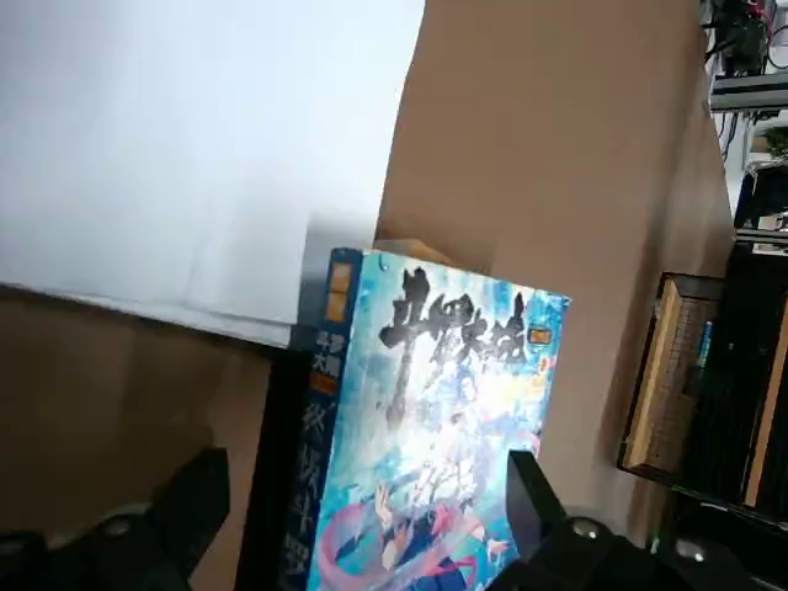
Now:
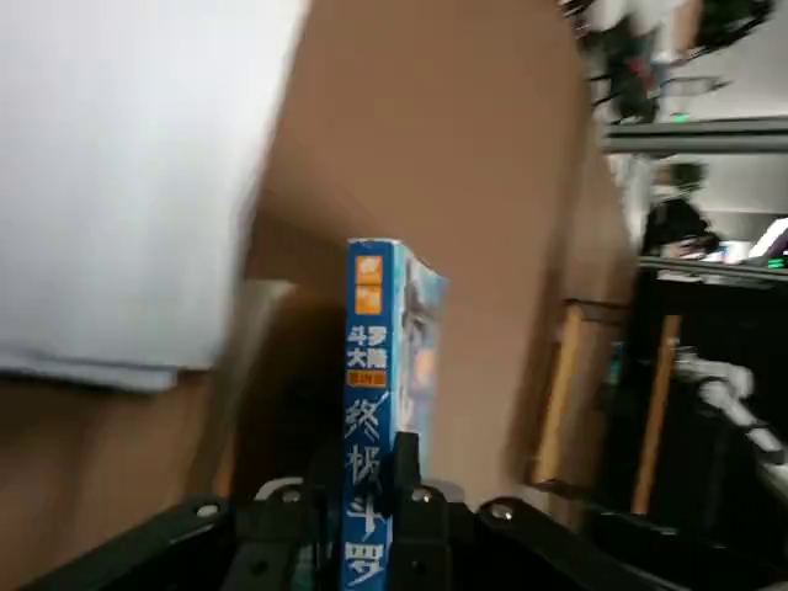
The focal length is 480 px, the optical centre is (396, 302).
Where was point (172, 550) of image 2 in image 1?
on the gripper
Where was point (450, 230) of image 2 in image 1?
[562, 197]
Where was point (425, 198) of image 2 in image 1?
[541, 161]
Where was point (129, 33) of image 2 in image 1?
out of view
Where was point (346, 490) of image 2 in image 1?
moved
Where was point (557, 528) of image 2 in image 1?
on the gripper
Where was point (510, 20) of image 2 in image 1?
out of view
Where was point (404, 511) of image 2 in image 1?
on the gripper
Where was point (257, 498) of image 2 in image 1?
on the gripper
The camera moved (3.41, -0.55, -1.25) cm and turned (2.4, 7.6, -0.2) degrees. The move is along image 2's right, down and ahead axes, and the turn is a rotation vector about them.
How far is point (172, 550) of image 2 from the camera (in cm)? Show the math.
In image 1: it moves with the camera, so can't triangulate
Depth: about 9.2 cm
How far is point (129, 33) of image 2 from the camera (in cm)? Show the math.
In image 1: out of view, so can't triangulate
Depth: about 15.7 cm
